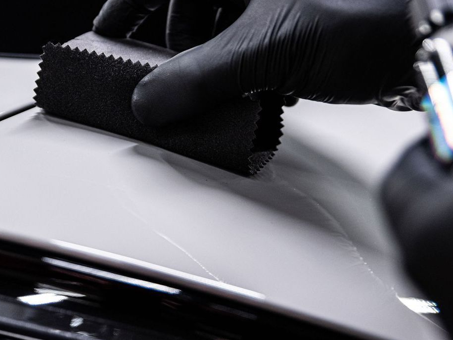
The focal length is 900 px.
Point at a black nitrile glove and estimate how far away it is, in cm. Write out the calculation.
Pixel: (271, 19)
Edges: (96, 22), (404, 19)
Size in the image = sqrt((404 - 96)^2 + (22 - 19)^2) = 308 px
Physical size: about 13.4 cm
Depth = focal length * physical size / size in the image = 900 * 13.4 / 308 = 39.2 cm
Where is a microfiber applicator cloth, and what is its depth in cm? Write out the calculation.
Pixel: (109, 92)
Edges: (41, 64), (274, 147)
Size in the image = sqrt((274 - 41)^2 + (147 - 64)^2) = 247 px
Physical size: about 10.5 cm
Depth = focal length * physical size / size in the image = 900 * 10.5 / 247 = 38.3 cm
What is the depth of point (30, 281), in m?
0.292
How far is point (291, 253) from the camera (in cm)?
31.3
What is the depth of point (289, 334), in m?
0.288
